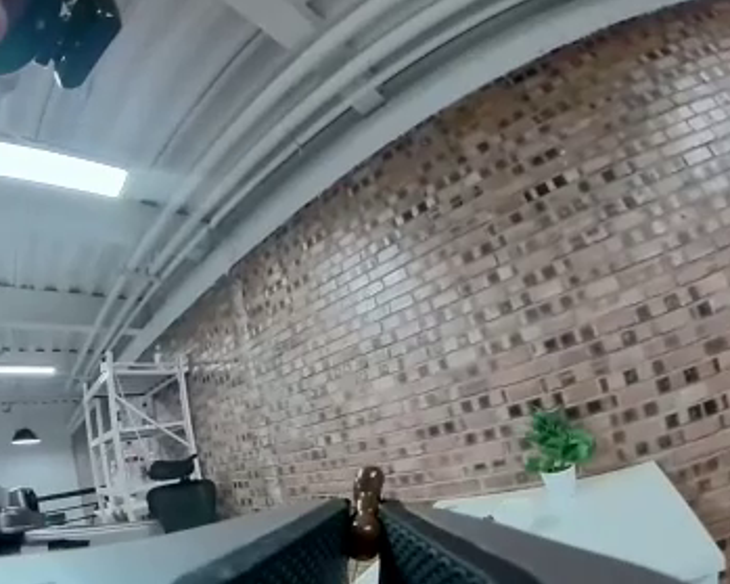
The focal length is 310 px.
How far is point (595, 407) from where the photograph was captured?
2.768ft

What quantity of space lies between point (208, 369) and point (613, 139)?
8.657 ft

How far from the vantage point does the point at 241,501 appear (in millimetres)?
1721

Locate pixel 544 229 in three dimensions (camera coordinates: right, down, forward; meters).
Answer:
(0.642, -0.243, 1.060)

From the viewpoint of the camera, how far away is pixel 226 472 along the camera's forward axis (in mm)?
1852

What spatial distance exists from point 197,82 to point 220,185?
59.5 cm

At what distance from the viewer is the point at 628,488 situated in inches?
23.89

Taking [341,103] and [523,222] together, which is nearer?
[523,222]

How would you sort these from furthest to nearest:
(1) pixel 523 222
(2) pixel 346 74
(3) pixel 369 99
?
(3) pixel 369 99, (2) pixel 346 74, (1) pixel 523 222

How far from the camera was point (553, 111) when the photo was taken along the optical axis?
3.631ft

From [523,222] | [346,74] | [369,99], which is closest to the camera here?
[523,222]

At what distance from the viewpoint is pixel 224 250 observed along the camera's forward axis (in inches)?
88.01

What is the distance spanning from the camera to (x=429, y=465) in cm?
111.6

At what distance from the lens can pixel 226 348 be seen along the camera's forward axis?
202.8 cm

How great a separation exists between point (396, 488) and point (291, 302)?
1099 mm

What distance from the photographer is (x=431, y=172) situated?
1375mm

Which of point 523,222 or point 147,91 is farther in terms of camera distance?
point 147,91

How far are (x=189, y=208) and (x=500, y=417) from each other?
231.5 cm

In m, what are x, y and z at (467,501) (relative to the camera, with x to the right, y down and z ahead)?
(0.382, 0.756, 0.963)

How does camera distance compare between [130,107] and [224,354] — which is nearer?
[130,107]

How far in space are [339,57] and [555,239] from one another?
125.1 cm

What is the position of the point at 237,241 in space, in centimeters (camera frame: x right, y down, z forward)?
(-88.5, -36.7, 214.6)

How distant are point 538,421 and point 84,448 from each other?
4.96m
